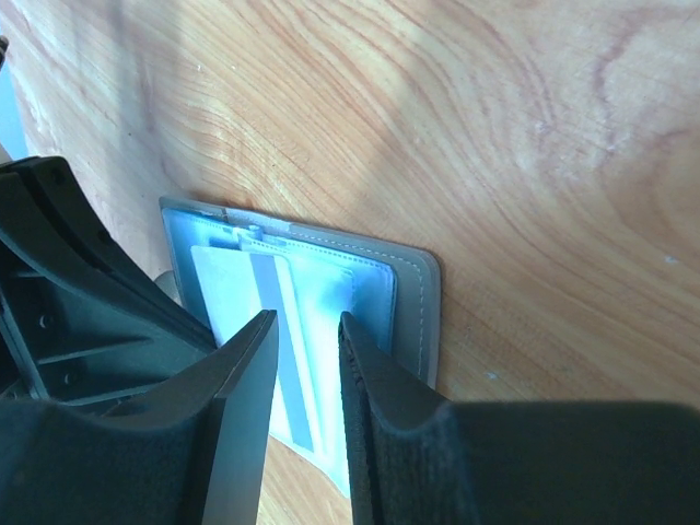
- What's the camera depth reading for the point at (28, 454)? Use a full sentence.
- From the lens, the point at (28, 454) is about 3.1 cm away.
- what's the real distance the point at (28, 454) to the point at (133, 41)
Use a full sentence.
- The point at (133, 41) lies at a distance from the point at (28, 454) of about 23.1 cm.
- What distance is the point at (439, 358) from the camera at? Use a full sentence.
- The range from the camera to the point at (439, 358) is 13.2 cm.
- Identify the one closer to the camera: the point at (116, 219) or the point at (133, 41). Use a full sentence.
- In the comparison between the point at (116, 219) and the point at (133, 41), the closer to the camera is the point at (133, 41).
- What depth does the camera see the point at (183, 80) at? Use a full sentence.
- The point at (183, 80) appears at a camera distance of 19.0 cm.
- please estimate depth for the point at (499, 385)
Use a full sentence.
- The point at (499, 385) appears at a camera distance of 12.0 cm.
